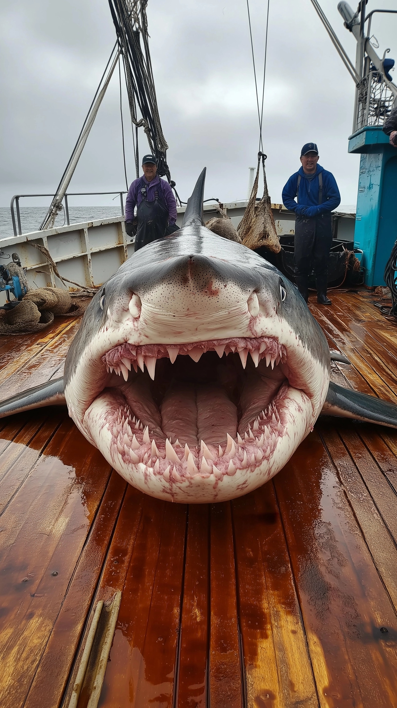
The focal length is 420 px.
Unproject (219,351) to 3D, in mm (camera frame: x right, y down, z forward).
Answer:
(54, -5, 1062)

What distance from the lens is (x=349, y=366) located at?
3.12 meters

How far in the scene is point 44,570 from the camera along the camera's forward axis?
1.28 m

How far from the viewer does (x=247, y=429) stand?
51.5 inches

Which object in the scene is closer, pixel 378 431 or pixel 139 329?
pixel 139 329

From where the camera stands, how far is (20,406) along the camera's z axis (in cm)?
218

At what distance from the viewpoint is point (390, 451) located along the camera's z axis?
1.96 m

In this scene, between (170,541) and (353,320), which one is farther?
(353,320)

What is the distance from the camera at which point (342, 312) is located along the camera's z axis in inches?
194

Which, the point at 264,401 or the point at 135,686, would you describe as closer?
the point at 135,686

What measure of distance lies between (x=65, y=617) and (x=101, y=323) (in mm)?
815

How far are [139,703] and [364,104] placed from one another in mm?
7808

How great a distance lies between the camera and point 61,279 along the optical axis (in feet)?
18.1

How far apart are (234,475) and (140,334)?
1.42 feet

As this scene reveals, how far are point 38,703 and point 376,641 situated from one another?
81 cm

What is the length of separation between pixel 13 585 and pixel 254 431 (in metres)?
0.84

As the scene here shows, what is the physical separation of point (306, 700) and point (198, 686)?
0.24 m

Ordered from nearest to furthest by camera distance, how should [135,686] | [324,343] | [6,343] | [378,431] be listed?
1. [135,686]
2. [324,343]
3. [378,431]
4. [6,343]

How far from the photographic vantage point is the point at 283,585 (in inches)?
48.1

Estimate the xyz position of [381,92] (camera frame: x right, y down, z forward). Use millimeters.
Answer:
(2733, -3916, 6277)

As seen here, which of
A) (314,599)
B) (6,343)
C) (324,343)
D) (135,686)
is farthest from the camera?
(6,343)

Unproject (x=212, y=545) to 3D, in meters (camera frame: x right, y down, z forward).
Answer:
(0.05, 0.63, 1.38)

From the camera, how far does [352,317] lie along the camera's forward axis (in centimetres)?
468
